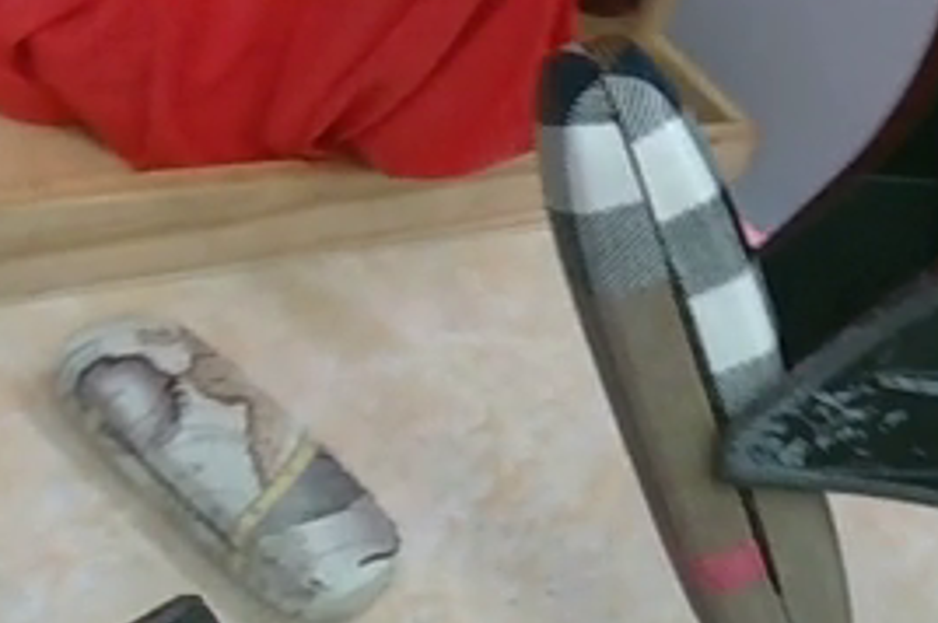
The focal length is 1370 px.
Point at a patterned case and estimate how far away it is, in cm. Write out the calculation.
Pixel: (204, 446)
Opposite edges: (86, 333), (373, 600)
Apparent size = √((373 - 86)² + (600 - 333)²) = 392 px
Physical size ≈ 15.3 cm
Depth = focal length · physical size / apparent size = 1370 · 15.3 / 392 = 53.5 cm
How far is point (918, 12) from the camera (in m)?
0.822
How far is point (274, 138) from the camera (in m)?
0.636
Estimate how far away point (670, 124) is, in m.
0.253
